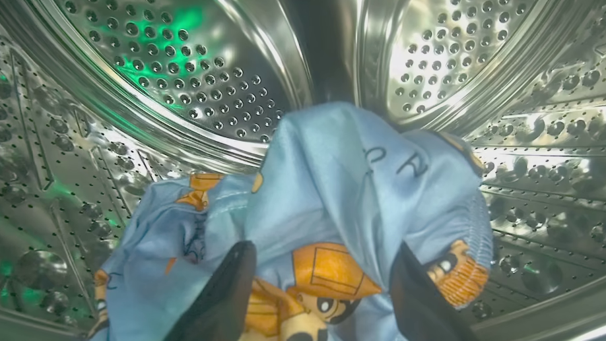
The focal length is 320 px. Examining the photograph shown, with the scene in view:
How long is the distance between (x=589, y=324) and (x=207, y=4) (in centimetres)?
32.8

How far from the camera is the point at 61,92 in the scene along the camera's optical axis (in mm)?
284

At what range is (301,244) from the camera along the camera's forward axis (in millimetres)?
109

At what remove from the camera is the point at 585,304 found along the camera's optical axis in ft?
0.385

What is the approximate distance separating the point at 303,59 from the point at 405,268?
25.9 centimetres

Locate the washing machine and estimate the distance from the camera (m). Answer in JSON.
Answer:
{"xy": [566, 156], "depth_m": 0.243}

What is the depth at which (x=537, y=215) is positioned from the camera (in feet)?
0.785

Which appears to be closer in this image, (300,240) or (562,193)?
(300,240)

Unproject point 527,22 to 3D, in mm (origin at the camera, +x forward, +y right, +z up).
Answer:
(293, 210, 139)

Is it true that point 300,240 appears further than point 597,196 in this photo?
No

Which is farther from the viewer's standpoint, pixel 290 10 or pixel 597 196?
pixel 290 10

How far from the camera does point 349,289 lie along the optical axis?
0.349 ft

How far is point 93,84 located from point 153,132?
0.214 ft

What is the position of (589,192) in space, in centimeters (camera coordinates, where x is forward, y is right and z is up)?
(21.8, 20.8, -1.6)

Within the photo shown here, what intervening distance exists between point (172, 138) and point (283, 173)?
0.280 m

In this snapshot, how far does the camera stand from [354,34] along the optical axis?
28.8cm

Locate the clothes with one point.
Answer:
(335,176)

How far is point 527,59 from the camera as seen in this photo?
0.982 ft

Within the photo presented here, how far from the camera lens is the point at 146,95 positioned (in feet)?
1.107
